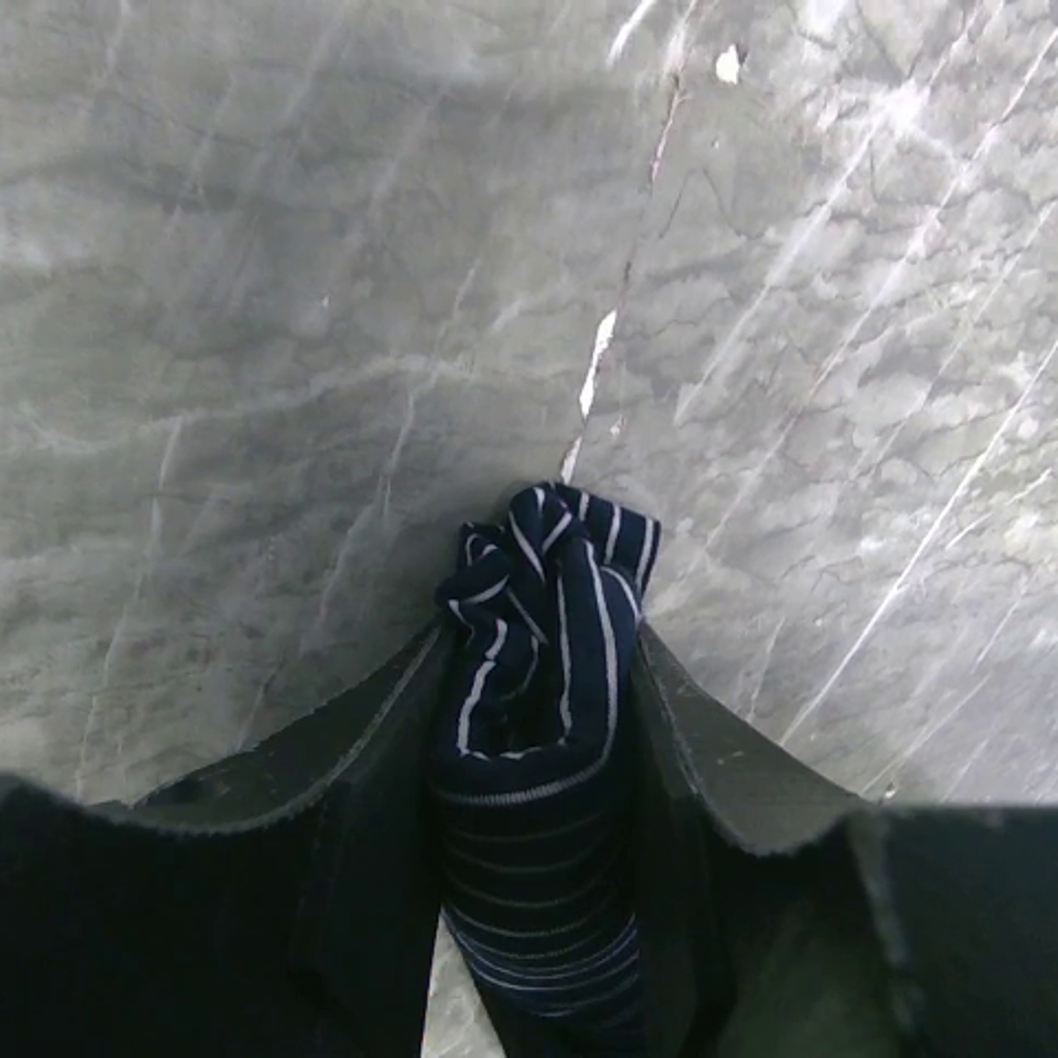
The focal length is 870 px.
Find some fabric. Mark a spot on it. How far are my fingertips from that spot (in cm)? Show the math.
Where the fingertips would meet: at (542, 637), depth ~ 14.9 cm
Fabric: at (543, 596), depth ~ 14.1 cm
Ahead = object depth - fingertip depth = 14.1 - 14.9 = -0.8 cm
Right of the fingertips ~ 0.0 cm
Down from the fingertips ~ -0.8 cm
Straight-line distance = sqrt(ahead**2 + right**2 + down**2) = sqrt((-0.8)**2 + 0.0**2 + (-0.8)**2) = 1.1 cm
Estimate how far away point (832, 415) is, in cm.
19.0
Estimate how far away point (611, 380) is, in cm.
15.2
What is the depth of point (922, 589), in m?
0.247
